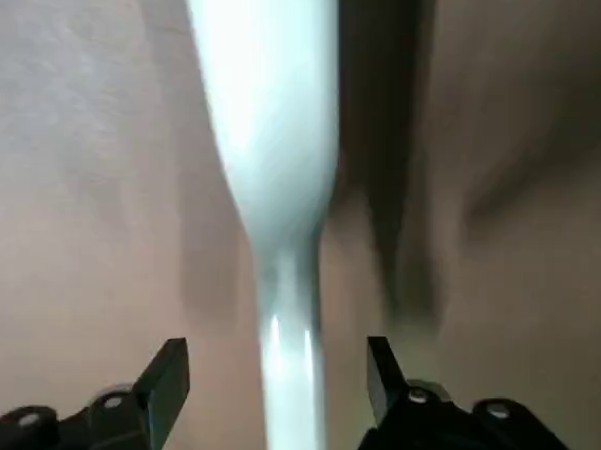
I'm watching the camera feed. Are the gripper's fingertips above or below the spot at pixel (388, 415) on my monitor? In the shot, the gripper's fingertips are above the spot at pixel (388, 415).
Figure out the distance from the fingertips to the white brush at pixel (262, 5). Around 4.7 inches to the white brush at pixel (262, 5).
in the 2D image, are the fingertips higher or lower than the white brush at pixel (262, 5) The fingertips are lower in the 2D image.
